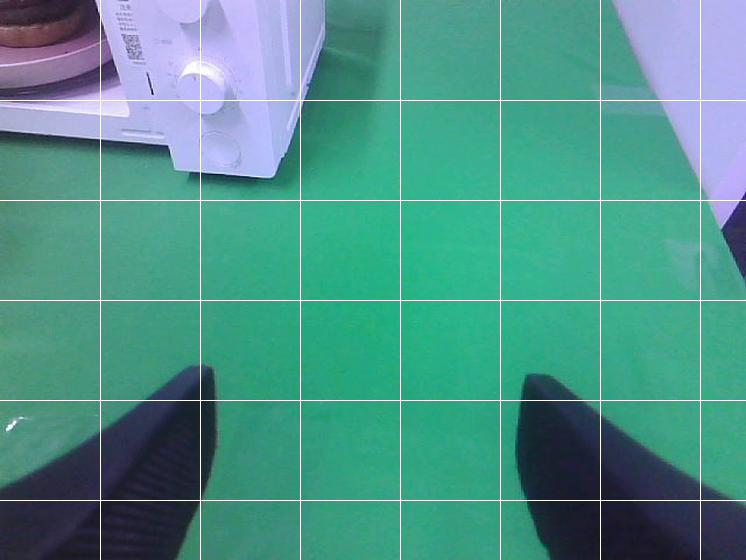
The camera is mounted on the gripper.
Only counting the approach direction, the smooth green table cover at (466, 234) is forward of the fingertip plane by 375 mm.
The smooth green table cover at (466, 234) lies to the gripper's right.
